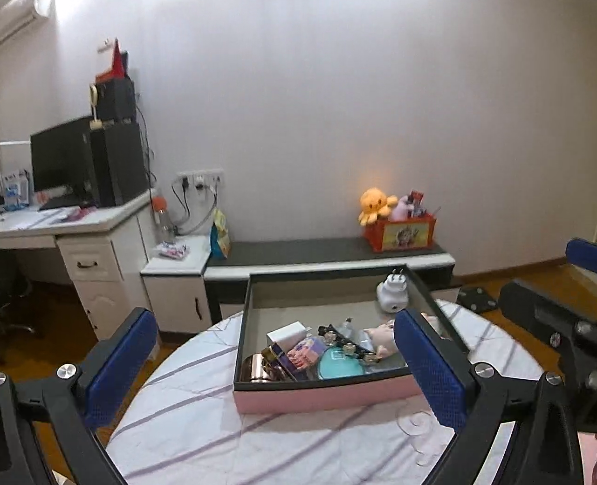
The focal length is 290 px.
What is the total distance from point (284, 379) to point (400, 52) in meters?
1.49

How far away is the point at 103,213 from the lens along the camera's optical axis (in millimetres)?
949

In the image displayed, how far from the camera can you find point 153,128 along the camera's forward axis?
1.21 meters

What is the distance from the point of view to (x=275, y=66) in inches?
45.29

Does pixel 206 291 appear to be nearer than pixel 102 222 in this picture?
No

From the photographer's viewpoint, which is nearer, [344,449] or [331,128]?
[344,449]

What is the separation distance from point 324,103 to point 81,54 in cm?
141.2

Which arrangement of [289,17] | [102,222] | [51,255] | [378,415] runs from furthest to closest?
[51,255], [289,17], [102,222], [378,415]

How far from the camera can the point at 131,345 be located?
8.6cm

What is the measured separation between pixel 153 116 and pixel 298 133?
72.8 cm

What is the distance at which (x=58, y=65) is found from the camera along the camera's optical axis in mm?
988

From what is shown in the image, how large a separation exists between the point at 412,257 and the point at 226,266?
83.7 centimetres

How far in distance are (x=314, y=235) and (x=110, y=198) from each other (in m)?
1.00

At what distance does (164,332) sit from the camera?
122.8 cm

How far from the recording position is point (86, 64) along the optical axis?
3.363ft

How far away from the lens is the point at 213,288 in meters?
1.15

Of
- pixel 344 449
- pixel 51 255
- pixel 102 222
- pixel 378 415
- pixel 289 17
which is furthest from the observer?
pixel 51 255

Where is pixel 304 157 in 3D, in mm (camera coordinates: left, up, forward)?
(-30, 405, 1326)

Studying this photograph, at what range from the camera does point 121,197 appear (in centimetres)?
103.7

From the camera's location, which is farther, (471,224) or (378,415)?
(471,224)

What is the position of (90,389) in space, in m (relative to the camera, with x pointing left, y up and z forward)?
(0.058, -0.044, 0.059)

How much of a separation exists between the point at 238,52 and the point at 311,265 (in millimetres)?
1044

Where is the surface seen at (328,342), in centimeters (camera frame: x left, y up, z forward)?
(-3.7, -12.0, 32.8)
